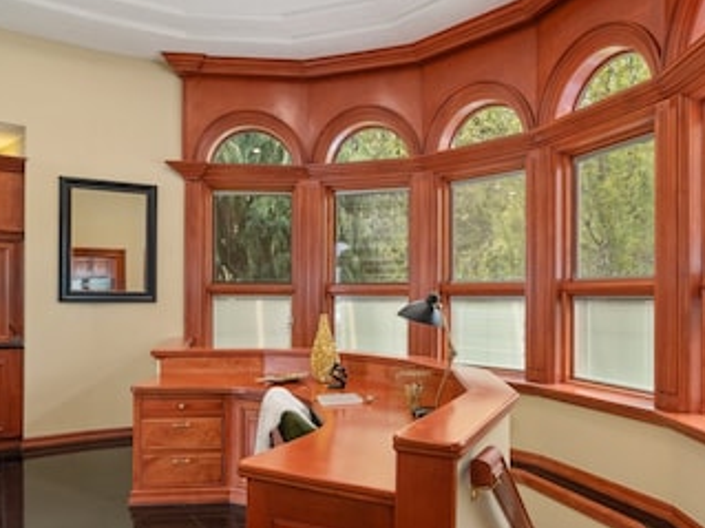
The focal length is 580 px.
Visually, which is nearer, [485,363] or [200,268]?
[485,363]

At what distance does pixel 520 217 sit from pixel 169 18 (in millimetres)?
3078

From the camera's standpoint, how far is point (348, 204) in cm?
522

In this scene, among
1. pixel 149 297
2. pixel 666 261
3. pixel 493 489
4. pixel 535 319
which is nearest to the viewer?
pixel 493 489

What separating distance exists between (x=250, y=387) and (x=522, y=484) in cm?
181

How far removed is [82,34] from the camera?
4.92 m

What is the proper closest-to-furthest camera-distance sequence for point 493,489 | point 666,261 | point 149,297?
point 493,489, point 666,261, point 149,297

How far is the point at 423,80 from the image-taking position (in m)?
4.84

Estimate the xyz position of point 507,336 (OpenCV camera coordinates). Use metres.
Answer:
(1.15, 0.55, 4.13)

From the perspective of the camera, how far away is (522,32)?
161 inches

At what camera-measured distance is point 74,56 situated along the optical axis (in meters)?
5.13

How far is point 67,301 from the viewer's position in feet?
16.4

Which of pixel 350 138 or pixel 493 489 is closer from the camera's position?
pixel 493 489

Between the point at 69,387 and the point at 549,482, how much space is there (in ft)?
12.8

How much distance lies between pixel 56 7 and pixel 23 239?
1951 mm

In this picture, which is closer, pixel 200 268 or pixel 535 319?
pixel 535 319

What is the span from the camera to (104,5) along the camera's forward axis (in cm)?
455

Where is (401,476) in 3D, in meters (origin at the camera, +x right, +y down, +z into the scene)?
(0.14, 0.59, 1.55)

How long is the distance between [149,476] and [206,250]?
2270 mm

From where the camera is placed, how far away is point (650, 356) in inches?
119

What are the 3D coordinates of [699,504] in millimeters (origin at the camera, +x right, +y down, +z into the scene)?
(1546, 1072, 2369)

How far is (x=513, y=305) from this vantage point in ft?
13.5

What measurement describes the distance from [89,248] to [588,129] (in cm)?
405
